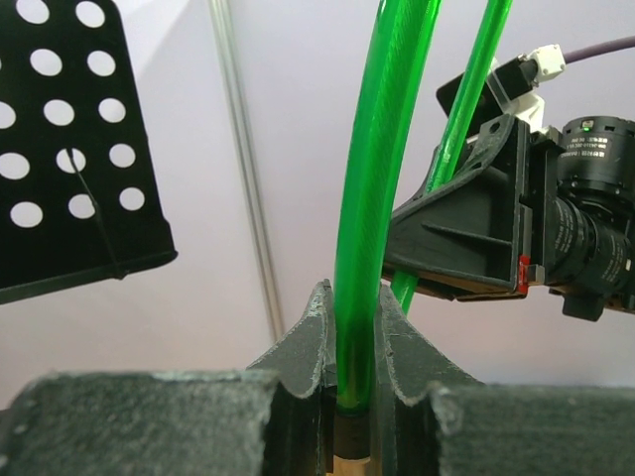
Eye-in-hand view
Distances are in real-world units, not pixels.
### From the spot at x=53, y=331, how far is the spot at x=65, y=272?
~32.6 cm

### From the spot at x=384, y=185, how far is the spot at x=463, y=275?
~12.0 cm

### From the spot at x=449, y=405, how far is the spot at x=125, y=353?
~83.0 cm

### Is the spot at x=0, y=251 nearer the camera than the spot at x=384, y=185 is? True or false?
False

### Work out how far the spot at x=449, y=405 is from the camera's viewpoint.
~3.9 cm

